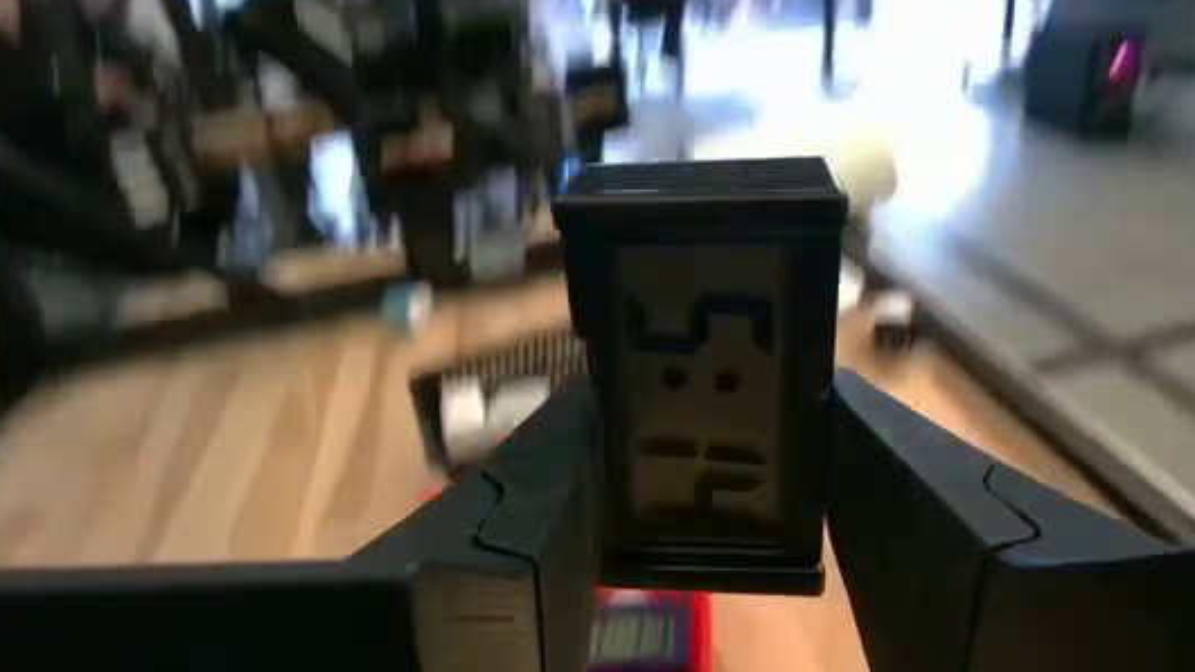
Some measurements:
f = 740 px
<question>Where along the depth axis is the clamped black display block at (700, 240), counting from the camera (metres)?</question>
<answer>0.088</answer>
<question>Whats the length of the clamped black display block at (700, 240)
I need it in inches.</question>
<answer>2.4</answer>
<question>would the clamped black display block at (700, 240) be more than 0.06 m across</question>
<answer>No</answer>
